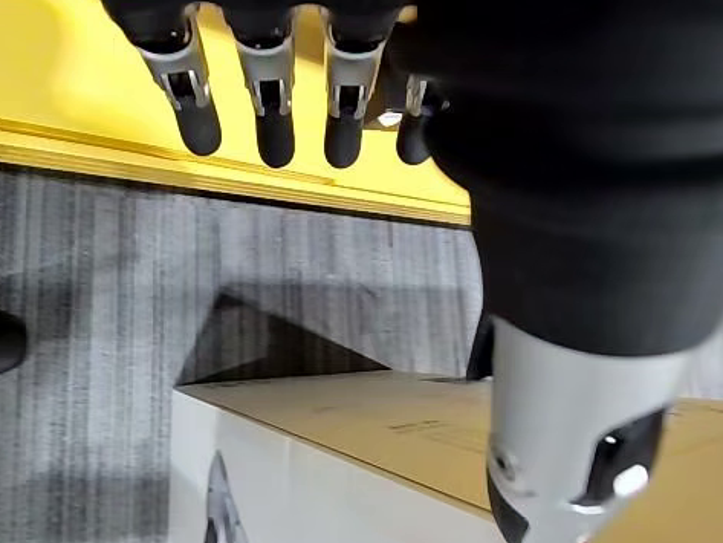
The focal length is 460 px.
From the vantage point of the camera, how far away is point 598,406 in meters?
0.067

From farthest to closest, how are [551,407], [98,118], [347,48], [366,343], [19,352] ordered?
[366,343]
[19,352]
[98,118]
[347,48]
[551,407]

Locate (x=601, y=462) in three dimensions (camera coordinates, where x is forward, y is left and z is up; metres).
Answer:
(0.073, -0.036, -0.029)

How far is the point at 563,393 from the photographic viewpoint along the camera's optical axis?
68 millimetres

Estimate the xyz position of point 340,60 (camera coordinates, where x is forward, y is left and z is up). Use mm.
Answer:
(147, 7, 67)

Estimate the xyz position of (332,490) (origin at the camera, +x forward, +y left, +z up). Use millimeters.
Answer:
(249, 16, -118)

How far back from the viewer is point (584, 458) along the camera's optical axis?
7.3 centimetres

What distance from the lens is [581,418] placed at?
0.069 metres

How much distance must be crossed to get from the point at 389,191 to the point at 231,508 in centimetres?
35.0

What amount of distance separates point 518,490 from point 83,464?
0.561 m

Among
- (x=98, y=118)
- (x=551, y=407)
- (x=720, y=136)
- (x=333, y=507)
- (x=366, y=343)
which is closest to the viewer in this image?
(x=720, y=136)

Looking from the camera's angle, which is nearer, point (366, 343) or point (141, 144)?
point (141, 144)

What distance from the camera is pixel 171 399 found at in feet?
1.821

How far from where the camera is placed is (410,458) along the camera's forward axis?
23.8cm

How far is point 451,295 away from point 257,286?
366 millimetres

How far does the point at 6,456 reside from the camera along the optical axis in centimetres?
45.5

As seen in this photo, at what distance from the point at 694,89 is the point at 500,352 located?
0.043 m

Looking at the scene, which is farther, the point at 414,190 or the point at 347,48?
the point at 414,190

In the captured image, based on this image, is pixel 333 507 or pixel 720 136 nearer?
pixel 720 136

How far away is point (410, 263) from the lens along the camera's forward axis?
0.794 meters

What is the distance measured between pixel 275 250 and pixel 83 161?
30.4 cm

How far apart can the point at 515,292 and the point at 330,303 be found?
636mm

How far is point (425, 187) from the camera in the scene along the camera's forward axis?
556mm
